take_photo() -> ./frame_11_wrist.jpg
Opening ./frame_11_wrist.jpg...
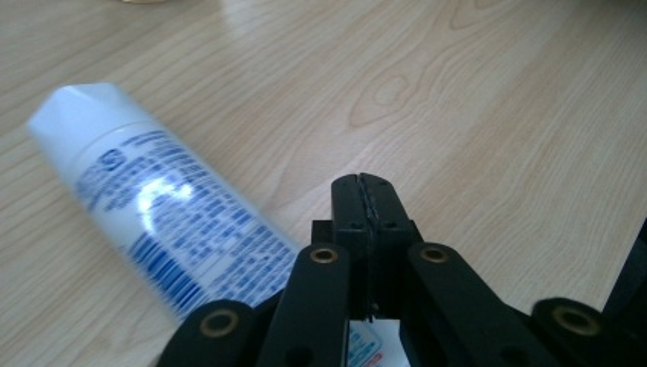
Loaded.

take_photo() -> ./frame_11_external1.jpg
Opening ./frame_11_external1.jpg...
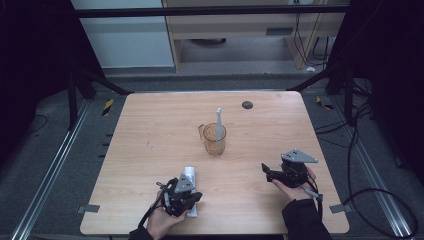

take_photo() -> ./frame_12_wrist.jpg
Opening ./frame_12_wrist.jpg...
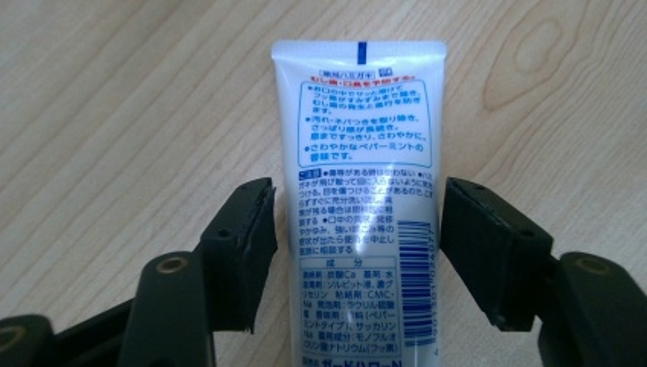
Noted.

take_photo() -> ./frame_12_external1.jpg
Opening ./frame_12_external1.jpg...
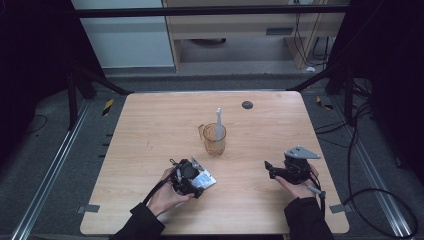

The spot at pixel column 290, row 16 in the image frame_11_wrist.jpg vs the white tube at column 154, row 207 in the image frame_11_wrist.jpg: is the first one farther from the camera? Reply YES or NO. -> YES
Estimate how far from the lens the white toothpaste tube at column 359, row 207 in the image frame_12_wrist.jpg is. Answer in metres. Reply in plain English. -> The depth of the white toothpaste tube at column 359, row 207 in the image frame_12_wrist.jpg is 0.092 meters.
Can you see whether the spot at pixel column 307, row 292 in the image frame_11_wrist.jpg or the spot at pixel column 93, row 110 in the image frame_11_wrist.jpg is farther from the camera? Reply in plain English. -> Comparing the spot at pixel column 93, row 110 in the image frame_11_wrist.jpg and the spot at pixel column 307, row 292 in the image frame_11_wrist.jpg, the more distant object is the spot at pixel column 93, row 110 in the image frame_11_wrist.jpg.
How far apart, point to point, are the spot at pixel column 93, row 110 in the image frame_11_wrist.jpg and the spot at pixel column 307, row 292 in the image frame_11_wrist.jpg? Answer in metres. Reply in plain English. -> The Euclidean distance from the spot at pixel column 93, row 110 in the image frame_11_wrist.jpg to the spot at pixel column 307, row 292 in the image frame_11_wrist.jpg measures 0.102 meters.
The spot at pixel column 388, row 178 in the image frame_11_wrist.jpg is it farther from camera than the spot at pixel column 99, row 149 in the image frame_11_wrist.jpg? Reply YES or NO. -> YES
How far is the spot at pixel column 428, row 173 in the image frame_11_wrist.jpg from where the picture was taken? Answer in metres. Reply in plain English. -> Looking through the camera, the spot at pixel column 428, row 173 in the image frame_11_wrist.jpg is about 0.154 meters away.
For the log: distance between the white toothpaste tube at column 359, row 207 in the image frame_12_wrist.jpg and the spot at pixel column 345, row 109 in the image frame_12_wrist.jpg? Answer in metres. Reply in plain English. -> distance from the white toothpaste tube at column 359, row 207 in the image frame_12_wrist.jpg to the spot at pixel column 345, row 109 in the image frame_12_wrist.jpg is roughly 0.034 meters
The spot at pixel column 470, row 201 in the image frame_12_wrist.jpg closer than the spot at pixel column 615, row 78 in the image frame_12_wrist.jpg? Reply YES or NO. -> YES
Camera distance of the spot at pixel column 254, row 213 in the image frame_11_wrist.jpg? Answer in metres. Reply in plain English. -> The spot at pixel column 254, row 213 in the image frame_11_wrist.jpg appears at a camera distance of 0.114 meters.
